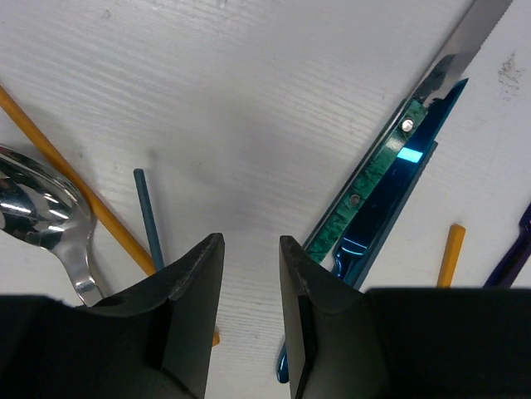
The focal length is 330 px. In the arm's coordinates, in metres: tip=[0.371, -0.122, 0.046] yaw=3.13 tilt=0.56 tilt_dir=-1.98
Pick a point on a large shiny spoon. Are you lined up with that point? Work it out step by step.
Large shiny spoon: pixel (45, 212)
Going straight down, the gripper lands at: (240, 220)
Offset right in the image: about -0.091 m
Offset up in the image: about 0.013 m
Image right, in the arm's axes = (cos(yaw), sin(yaw)) = (cos(3.13), sin(3.13)) = (-1.000, 0.012)
Image up, in the arm's axes = (-sin(yaw), cos(yaw)) = (-0.012, -1.000)
Move = offset right * image right + offset up * image up = -0.091 * (-1.000, 0.012) + 0.013 * (-0.012, -1.000) = (0.091, -0.014) m
Target = tip + move = (0.371, -0.122) + (0.091, -0.014) = (0.462, -0.136) m
Distance to move = sqrt(0.091^2 + (-0.014)^2) = 0.092 m
Lined up (within 0.02 m)? 0.092 >= 0.02, so no
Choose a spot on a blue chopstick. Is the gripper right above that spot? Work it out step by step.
Blue chopstick: pixel (138, 174)
Going straight down, the gripper lands at: (240, 220)
Offset right in the image: about -0.047 m
Offset up in the image: about 0.028 m
Image right, in the arm's axes = (cos(yaw), sin(yaw)) = (cos(3.13), sin(3.13)) = (-1.000, 0.012)
Image up, in the arm's axes = (-sin(yaw), cos(yaw)) = (-0.012, -1.000)
Move = offset right * image right + offset up * image up = -0.047 * (-1.000, 0.012) + 0.028 * (-0.012, -1.000) = (0.047, -0.029) m
Target = tip + move = (0.371, -0.122) + (0.047, -0.029) = (0.418, -0.151) m
Distance to move = sqrt(0.047^2 + (-0.029)^2) = 0.055 m
Lined up (within 0.02 m)? 0.055 >= 0.02, so no
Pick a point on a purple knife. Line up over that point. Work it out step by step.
Purple knife: pixel (509, 266)
Going straight down, the gripper lands at: (240, 220)
Offset right in the image: about 0.187 m
Offset up in the image: about -0.050 m
Image right, in the arm's axes = (cos(yaw), sin(yaw)) = (cos(3.13), sin(3.13)) = (-1.000, 0.012)
Image up, in the arm's axes = (-sin(yaw), cos(yaw)) = (-0.012, -1.000)
Move = offset right * image right + offset up * image up = 0.187 * (-1.000, 0.012) + (-0.050) * (-0.012, -1.000) = (-0.186, 0.052) m
Target = tip + move = (0.371, -0.122) + (-0.186, 0.052) = (0.185, -0.070) m
Distance to move = sqrt((-0.186)^2 + 0.052^2) = 0.193 m
Already lined up (within 0.02 m)? 0.193 >= 0.02, so no
